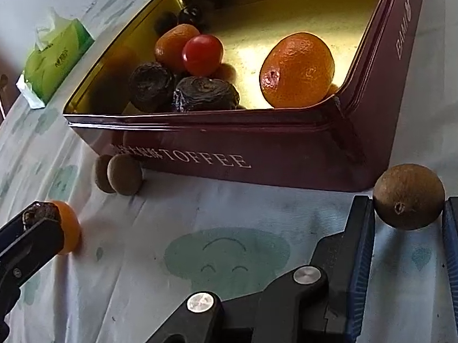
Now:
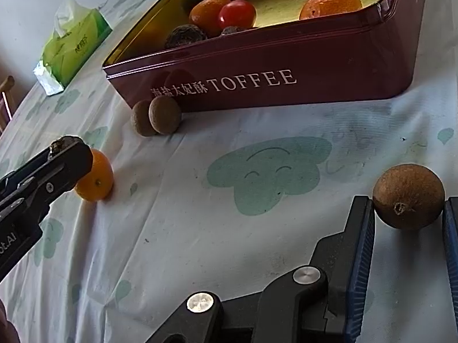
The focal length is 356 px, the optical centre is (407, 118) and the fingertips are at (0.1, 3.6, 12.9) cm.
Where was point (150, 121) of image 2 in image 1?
[109, 182]
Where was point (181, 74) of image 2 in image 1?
[135, 138]
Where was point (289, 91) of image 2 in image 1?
[246, 173]
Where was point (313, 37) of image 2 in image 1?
[265, 129]
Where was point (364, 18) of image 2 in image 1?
[321, 114]
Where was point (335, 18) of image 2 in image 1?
[288, 110]
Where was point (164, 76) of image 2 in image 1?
[120, 135]
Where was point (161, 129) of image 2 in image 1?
[121, 192]
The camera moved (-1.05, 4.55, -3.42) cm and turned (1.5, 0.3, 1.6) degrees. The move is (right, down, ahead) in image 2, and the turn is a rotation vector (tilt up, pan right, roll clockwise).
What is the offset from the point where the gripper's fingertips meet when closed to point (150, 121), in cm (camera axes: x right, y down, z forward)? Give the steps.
Match in image 1: (109, 182)
Lens distortion: too large to triangulate
Estimated depth ≈ 19.2 cm
Right of the camera ≈ -17.1 cm
Down from the camera ≈ 0.2 cm
From the fingertips = (right, down, depth) - fingertips = (-17.1, 0.2, 19.2) - (0.1, 3.6, 12.9) = (-17.2, -3.4, 6.3) cm
Would closing now pinch that exact spot? no
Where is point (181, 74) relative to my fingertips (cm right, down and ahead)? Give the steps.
Match in image 1: (135, 138)
Lens distortion: too large to triangulate
Estimated depth ≈ 18.2 cm
Right of the camera ≈ -13.6 cm
Down from the camera ≈ -2.6 cm
From the fingertips = (right, down, depth) - fingertips = (-13.6, -2.6, 18.2) - (0.1, 3.6, 12.9) = (-13.7, -6.2, 5.3) cm
Would closing now pinch that exact spot? no
